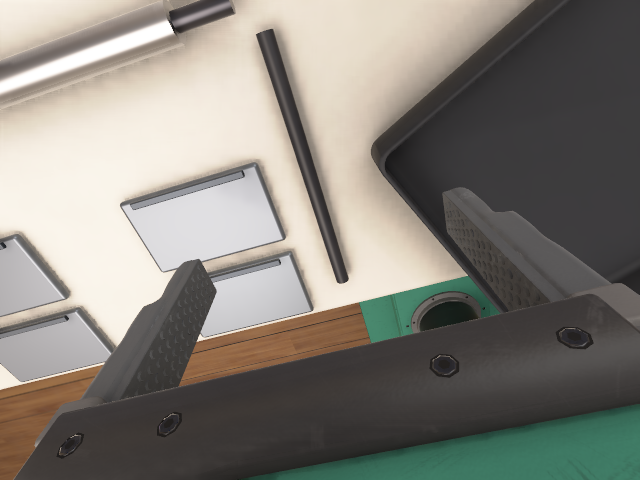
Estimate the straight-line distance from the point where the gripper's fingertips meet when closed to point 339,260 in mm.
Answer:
95

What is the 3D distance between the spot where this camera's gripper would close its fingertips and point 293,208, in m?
0.089

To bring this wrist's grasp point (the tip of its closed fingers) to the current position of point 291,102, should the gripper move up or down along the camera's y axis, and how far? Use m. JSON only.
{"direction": "up", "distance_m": 0.082}

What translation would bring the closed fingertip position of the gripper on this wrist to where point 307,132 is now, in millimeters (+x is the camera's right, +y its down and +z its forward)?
(-9, -70, 59)

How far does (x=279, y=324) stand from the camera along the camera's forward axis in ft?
4.147

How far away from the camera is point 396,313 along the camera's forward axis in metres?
0.960

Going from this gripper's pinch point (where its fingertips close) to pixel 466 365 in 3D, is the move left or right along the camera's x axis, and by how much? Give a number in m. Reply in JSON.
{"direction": "right", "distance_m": 0.023}

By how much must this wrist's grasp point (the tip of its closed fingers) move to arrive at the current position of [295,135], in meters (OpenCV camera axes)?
(-0.016, -0.065, 0.049)

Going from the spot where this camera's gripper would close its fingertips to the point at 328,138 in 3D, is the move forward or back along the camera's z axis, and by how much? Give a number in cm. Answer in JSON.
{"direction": "forward", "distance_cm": 6.1}

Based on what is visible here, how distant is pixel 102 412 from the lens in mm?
69

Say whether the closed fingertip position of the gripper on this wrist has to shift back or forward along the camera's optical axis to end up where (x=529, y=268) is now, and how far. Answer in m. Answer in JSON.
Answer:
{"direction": "back", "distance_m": 0.064}

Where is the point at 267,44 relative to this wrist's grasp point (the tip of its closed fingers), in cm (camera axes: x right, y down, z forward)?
(-2.9, -10.6, 2.6)

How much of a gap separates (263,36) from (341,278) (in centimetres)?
16.3

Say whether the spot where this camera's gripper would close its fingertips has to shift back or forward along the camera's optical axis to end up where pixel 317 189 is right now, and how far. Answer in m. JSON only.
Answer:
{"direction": "forward", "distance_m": 0.066}

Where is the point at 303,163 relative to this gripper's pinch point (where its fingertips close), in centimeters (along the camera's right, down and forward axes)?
(-1.1, -5.0, 5.7)

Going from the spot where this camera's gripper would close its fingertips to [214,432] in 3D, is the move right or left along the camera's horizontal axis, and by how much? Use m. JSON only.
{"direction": "left", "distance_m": 0.019}

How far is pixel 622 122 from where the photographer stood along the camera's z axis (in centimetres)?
21.0

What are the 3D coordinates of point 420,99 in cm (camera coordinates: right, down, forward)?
(6.1, -8.6, 20.4)
